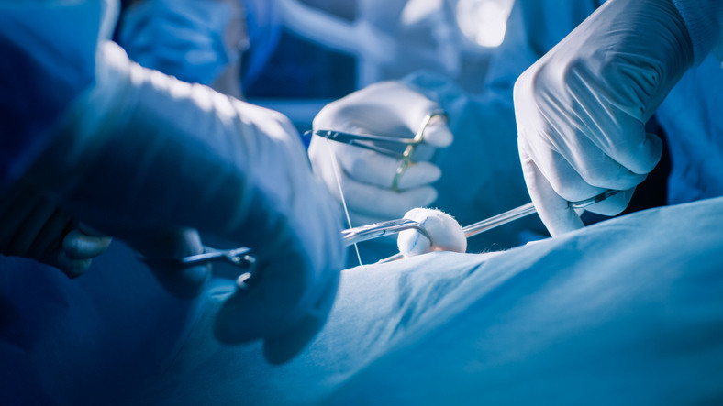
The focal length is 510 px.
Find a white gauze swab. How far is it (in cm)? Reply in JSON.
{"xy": [435, 230], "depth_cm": 36.5}
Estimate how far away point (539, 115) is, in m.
0.35
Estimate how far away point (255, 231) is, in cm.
21.2
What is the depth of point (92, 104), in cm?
17.8
